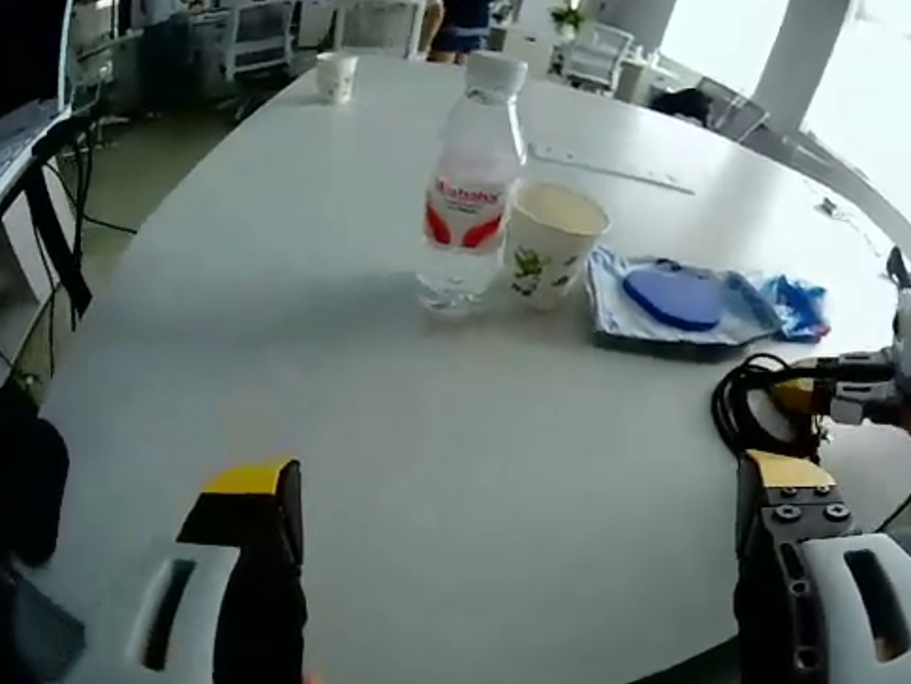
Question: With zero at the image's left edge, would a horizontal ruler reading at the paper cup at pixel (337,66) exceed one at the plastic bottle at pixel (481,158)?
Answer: no

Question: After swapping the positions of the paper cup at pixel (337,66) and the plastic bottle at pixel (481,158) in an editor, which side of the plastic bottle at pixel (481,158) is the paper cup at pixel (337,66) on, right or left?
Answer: right

